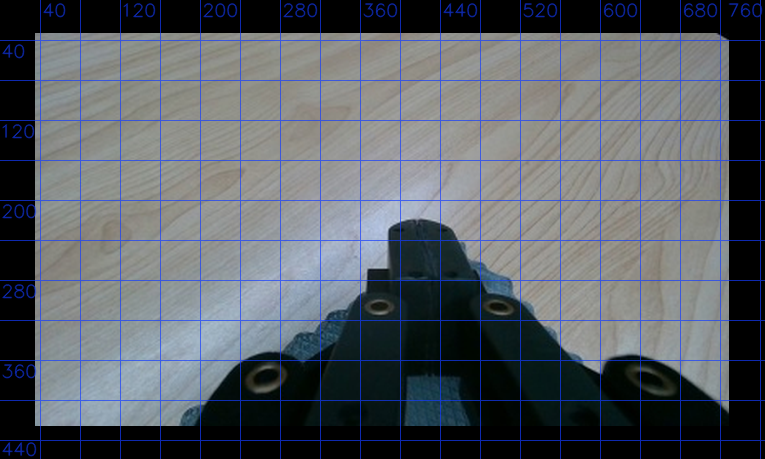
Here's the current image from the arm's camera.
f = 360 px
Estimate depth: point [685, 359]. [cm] Approx. 14.9 cm.
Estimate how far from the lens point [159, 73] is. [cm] Approx. 19.2 cm.
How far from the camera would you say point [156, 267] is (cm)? Approx. 14.2 cm.
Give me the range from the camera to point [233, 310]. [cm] Approx. 13.8 cm.
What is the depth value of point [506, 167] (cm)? Approx. 18.8 cm.
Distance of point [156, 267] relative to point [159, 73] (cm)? Approx. 11.7 cm.
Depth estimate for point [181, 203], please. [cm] Approx. 15.6 cm.
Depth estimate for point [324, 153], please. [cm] Approx. 17.9 cm.
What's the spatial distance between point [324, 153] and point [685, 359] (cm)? Approx. 18.6 cm.
